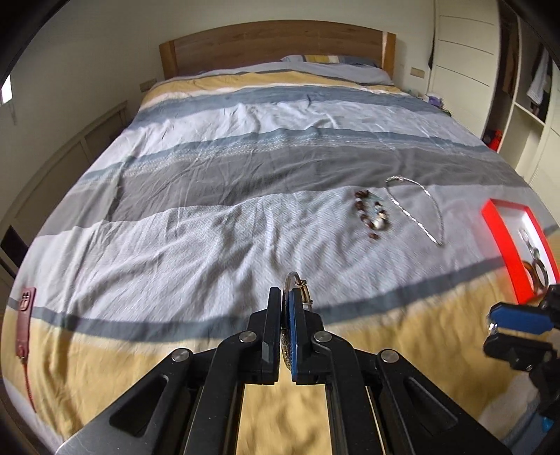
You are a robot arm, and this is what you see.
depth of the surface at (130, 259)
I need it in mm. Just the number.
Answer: 243
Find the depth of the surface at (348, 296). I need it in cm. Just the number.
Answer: 21.5
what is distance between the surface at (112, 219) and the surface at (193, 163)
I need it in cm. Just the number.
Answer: 19.9
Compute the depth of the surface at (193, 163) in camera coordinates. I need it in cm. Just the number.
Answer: 39.8
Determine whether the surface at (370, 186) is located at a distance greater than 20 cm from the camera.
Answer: Yes.
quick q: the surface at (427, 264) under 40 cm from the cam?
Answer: Yes.
